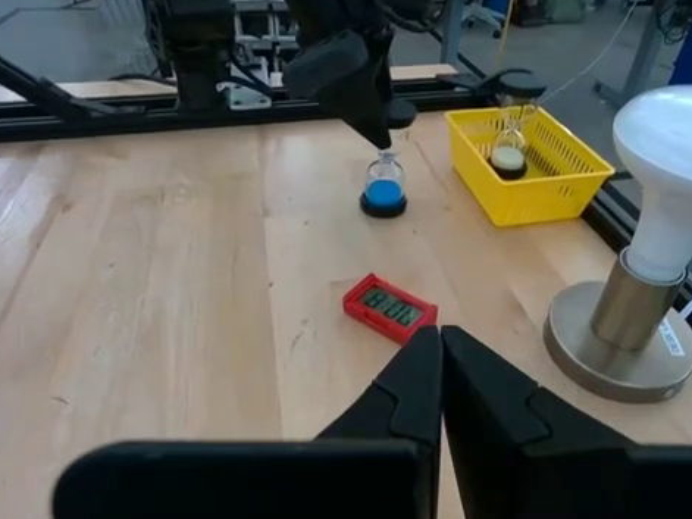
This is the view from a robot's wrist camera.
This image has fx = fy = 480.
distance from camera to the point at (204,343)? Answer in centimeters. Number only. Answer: 34.1
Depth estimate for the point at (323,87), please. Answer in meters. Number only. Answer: 0.324
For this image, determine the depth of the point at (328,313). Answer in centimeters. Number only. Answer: 35.8
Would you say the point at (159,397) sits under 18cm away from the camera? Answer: no
